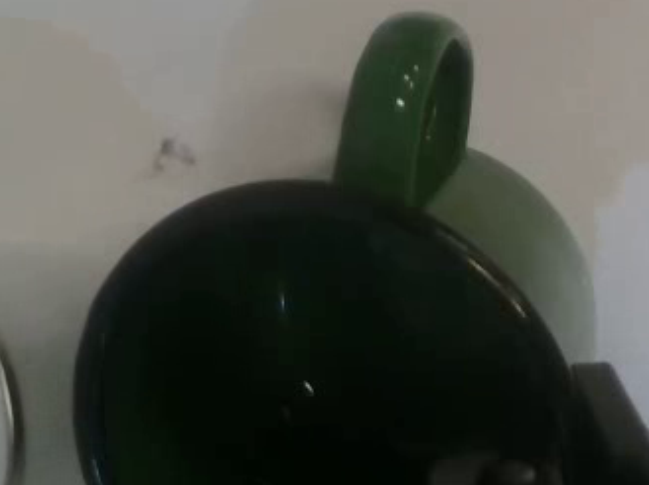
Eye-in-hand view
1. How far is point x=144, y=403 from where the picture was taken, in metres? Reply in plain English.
Approximately 0.212 meters.
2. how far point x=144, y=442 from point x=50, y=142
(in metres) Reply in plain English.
Straight line: 0.119 meters.
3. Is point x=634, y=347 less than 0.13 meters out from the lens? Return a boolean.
False
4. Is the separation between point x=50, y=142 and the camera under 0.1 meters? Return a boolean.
False
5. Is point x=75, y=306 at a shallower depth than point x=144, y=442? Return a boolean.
False
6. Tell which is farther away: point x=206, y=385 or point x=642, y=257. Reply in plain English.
Point x=642, y=257 is further away.
